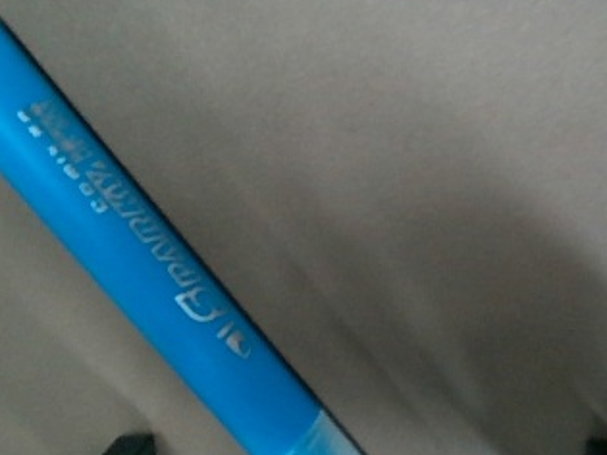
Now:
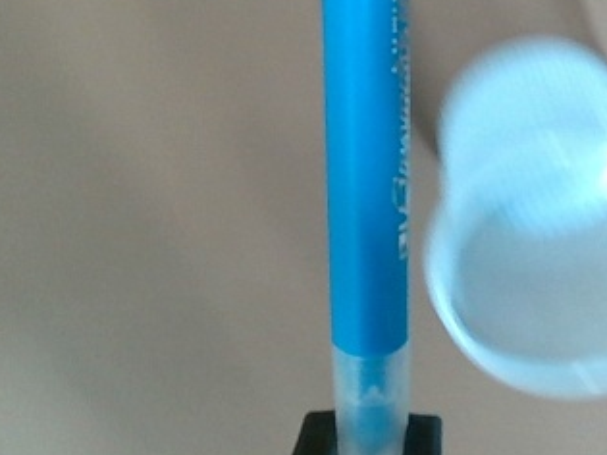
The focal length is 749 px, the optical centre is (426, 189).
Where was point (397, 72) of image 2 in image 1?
moved
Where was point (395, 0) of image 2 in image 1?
moved
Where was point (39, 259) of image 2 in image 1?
out of view
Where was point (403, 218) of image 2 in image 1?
moved
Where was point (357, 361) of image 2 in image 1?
moved
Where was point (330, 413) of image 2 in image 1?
on the gripper
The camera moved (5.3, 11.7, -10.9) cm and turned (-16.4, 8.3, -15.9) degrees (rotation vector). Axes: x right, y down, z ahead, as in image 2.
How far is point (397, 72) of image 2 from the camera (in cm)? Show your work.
In image 1: it moved, so can't triangulate
Estimated depth ≈ 12.4 cm
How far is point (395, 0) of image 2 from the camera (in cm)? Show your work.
In image 1: it moved, so can't triangulate
Estimated depth ≈ 12.0 cm
